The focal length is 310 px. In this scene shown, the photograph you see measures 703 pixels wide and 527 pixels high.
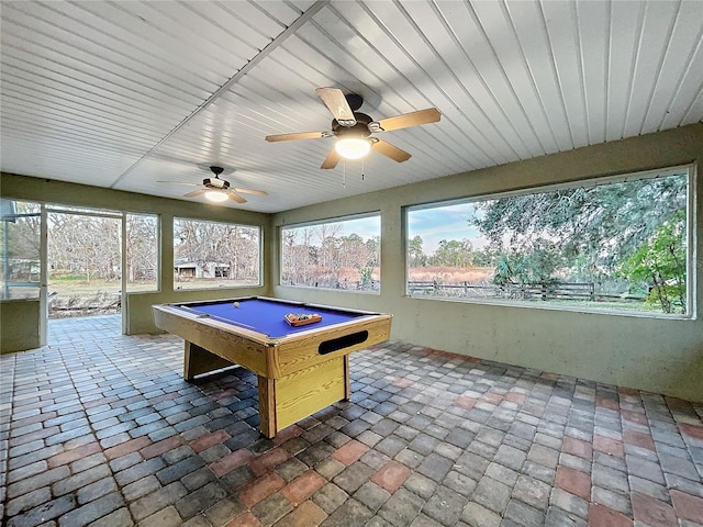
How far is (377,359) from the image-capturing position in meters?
3.99

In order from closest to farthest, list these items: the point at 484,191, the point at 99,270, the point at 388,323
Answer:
the point at 388,323 < the point at 484,191 < the point at 99,270

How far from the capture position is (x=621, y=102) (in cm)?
236

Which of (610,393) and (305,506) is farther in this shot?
(610,393)

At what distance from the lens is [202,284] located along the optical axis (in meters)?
6.26

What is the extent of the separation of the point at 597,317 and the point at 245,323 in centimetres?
357

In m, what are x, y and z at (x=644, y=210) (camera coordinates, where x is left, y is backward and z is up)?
(-3.00, -3.14, 0.55)

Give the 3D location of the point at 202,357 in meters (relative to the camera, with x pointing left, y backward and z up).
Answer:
(1.61, -3.30, -1.01)

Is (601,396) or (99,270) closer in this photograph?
(601,396)

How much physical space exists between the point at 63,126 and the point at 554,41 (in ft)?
12.7

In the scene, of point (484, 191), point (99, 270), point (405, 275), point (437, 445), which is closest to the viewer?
point (437, 445)

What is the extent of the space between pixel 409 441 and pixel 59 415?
9.15 ft

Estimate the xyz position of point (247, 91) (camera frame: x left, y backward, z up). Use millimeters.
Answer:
(743, -2189, 1230)

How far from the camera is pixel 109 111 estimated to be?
2480mm

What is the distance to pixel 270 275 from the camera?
7.29m

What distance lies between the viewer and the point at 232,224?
670 centimetres

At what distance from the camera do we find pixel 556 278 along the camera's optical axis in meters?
3.62

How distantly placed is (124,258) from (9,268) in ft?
4.32

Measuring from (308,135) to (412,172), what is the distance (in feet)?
7.35

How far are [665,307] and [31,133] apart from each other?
20.7ft

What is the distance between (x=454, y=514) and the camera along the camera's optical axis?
5.05ft

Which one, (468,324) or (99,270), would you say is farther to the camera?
(99,270)

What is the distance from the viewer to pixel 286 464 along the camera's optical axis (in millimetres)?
1913
